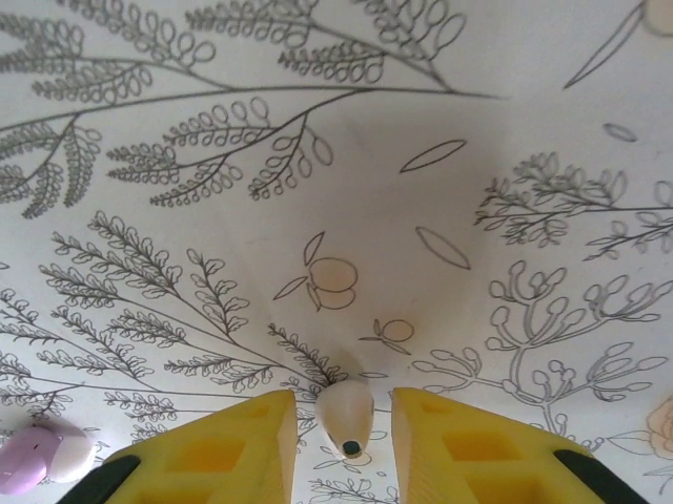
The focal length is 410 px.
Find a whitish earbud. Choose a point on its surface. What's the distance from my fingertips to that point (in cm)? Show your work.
Where the fingertips would meet: pixel (344, 407), depth ≈ 9.3 cm
Whitish earbud: pixel (346, 413), depth ≈ 9.3 cm
Forward = object depth − fingertip depth = 9.3 − 9.3 = 0.0 cm
Right of the fingertips ≈ 0.0 cm
Down from the fingertips ≈ 0.1 cm
Straight-line distance = √(forward² + right² + down²) = √(0.0² + 0.0² + 0.1²) = 0.1 cm
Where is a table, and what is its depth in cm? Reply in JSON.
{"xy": [505, 127], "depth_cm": 6.3}
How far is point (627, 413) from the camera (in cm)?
10.3
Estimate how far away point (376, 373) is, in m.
0.098
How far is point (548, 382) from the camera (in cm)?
9.7
